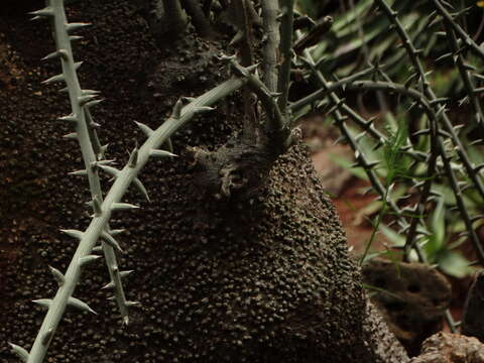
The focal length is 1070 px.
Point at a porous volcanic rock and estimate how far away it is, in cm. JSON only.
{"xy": [408, 298], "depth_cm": 117.2}
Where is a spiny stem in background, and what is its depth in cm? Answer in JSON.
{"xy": [356, 146], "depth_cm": 116.7}
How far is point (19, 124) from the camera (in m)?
0.916
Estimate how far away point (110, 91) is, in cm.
93.9
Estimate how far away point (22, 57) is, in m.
0.932
